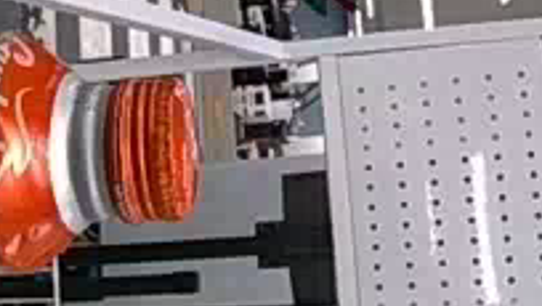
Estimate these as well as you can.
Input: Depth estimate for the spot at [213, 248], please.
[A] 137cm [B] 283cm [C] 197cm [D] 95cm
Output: A
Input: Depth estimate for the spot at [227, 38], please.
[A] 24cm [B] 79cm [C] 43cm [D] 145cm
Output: C
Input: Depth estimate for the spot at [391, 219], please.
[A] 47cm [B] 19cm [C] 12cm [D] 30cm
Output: A
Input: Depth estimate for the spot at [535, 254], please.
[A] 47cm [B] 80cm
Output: A
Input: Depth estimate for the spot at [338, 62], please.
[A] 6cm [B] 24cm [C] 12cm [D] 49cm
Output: D
